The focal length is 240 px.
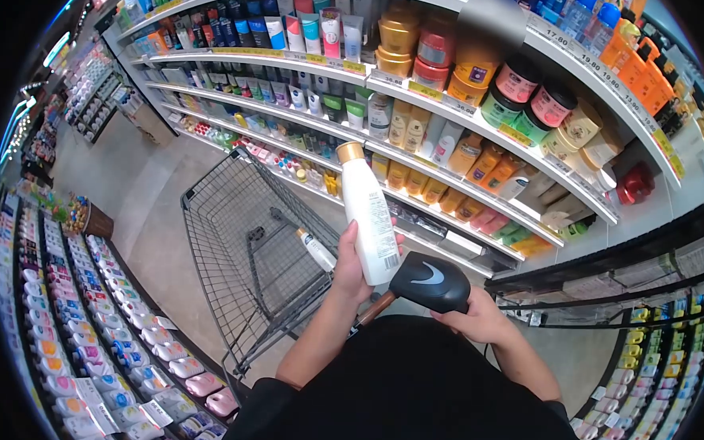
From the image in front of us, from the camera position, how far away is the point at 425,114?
0.638 meters

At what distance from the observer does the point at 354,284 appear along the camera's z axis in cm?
36.9

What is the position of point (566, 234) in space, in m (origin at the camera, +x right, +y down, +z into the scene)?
(0.825, 0.046, 0.668)

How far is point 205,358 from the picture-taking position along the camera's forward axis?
124.1 cm

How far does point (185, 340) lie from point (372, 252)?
169.9 centimetres

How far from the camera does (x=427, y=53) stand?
449mm

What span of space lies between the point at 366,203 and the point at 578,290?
921mm

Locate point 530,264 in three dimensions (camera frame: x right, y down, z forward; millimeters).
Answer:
(857, 208, 931)

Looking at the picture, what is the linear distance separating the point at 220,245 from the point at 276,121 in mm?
660

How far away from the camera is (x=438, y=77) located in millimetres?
492

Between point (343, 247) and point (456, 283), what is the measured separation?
16.7 centimetres

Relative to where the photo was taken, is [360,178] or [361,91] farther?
[361,91]

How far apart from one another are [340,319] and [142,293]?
1.980 metres

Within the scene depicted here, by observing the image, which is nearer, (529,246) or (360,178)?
(360,178)

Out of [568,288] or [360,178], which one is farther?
[568,288]

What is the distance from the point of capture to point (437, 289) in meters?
0.289

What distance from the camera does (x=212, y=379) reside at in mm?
1032

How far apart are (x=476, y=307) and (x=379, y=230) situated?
0.183 meters

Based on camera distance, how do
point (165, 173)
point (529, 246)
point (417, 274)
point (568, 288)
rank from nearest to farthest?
1. point (417, 274)
2. point (568, 288)
3. point (529, 246)
4. point (165, 173)

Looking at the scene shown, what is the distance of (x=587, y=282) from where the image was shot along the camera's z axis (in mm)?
531

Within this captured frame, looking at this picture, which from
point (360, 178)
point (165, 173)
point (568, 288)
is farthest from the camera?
point (165, 173)

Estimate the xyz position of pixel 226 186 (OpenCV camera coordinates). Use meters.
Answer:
(-0.574, -0.158, 1.006)

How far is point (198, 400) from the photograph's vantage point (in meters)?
0.804
